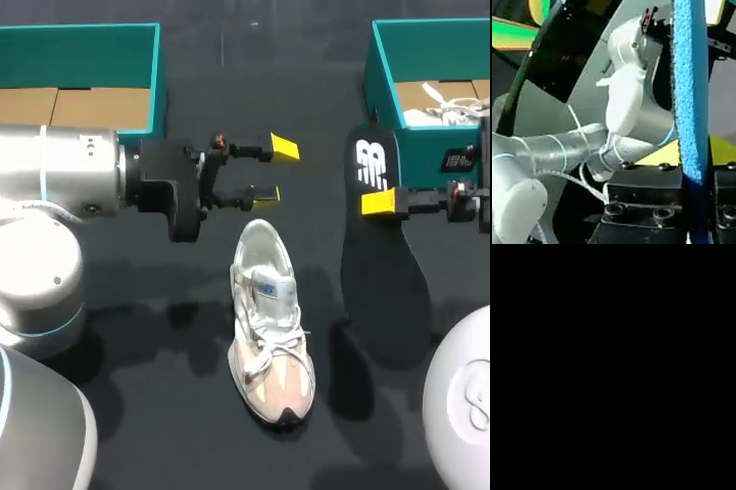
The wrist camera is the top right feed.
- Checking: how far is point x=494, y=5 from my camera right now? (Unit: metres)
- I'd estimate 6.03 metres.
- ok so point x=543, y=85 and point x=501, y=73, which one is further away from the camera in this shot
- Looks like point x=501, y=73.
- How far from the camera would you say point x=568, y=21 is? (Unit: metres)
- Maybe 2.60 metres.
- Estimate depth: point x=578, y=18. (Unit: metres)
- 2.58 metres or so.
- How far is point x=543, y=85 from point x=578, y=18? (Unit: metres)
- Approximately 0.80 metres.
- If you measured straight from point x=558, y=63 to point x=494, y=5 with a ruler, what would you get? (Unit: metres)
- 4.73 metres
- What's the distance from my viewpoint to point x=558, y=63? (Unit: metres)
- 2.72 metres, roughly.
